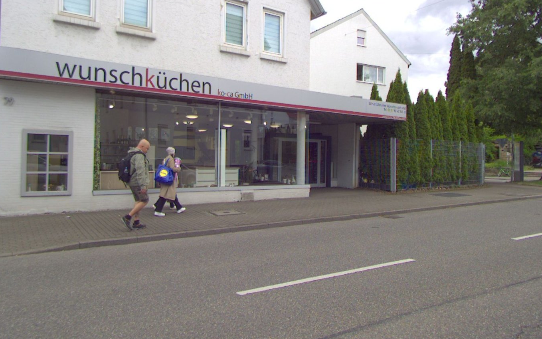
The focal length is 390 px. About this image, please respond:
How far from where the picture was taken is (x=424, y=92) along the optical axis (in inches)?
713

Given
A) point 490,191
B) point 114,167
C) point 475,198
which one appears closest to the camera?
point 114,167

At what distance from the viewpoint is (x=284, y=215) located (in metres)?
9.72

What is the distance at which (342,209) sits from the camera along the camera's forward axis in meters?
11.0

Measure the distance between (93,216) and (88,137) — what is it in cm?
199

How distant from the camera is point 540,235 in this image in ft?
26.0

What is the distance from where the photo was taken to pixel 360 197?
44.1 ft

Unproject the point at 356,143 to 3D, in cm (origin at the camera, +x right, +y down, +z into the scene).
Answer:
(381, -112, 1795)

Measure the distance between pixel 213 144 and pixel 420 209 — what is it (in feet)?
21.2

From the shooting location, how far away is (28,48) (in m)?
8.14

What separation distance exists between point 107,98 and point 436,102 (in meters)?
14.7

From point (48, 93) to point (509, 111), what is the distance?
25.9 meters

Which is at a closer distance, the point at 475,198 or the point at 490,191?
the point at 475,198

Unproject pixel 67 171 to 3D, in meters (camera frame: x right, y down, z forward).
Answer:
(-4.91, 0.04, 9.22)

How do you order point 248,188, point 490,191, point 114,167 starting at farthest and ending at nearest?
point 490,191
point 248,188
point 114,167

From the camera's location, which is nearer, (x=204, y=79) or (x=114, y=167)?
(x=114, y=167)

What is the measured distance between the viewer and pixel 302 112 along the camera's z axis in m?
13.6

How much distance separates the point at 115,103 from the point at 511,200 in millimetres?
14210

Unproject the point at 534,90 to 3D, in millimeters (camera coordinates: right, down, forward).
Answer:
(16235, -4752, 25129)

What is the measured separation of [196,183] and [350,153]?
7895mm

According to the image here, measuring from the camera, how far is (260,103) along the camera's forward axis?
12340mm

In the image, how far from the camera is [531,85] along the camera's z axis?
23.4 metres
